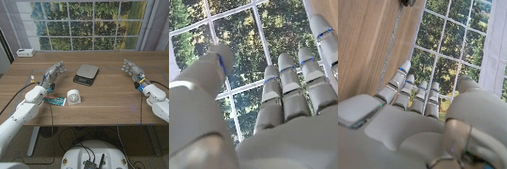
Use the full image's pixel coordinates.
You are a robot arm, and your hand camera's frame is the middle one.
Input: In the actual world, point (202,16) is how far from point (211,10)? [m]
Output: Around 0.031 m
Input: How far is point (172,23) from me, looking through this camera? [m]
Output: Around 0.631 m
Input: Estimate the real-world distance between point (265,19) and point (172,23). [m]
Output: Around 0.275 m
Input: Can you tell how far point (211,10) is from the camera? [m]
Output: Around 0.601 m
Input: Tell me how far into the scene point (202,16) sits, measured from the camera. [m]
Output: Around 0.609 m
